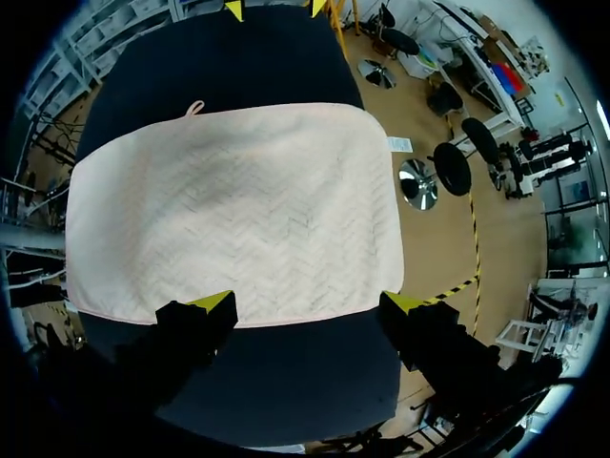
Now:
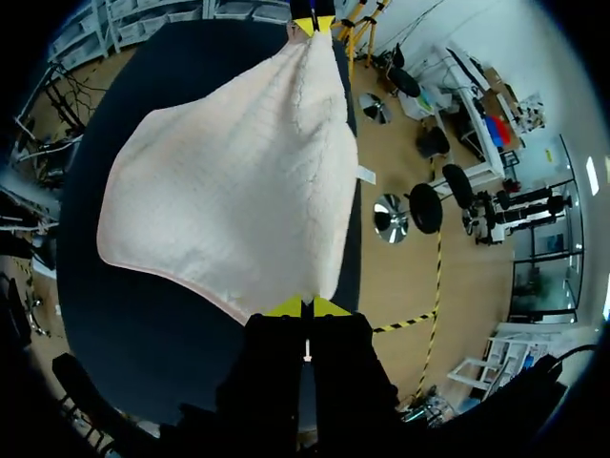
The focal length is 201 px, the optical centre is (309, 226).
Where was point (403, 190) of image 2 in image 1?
[425, 153]
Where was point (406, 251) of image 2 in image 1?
[439, 216]
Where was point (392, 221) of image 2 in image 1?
[420, 187]
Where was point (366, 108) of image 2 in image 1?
[368, 75]
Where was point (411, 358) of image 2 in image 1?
hidden
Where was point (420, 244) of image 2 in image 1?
[452, 207]
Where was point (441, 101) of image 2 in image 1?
[443, 56]
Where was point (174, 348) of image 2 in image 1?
[204, 373]
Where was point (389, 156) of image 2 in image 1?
[403, 120]
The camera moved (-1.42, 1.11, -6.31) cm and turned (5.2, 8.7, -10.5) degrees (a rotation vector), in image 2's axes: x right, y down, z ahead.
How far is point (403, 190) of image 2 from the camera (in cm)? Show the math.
Match in image 1: (425, 153)
Lens distortion: too large to triangulate
Estimated depth ~ 144.0 cm
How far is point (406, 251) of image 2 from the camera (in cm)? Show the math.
Match in image 1: (439, 216)
Lens distortion: too large to triangulate
Estimated depth ~ 137.1 cm
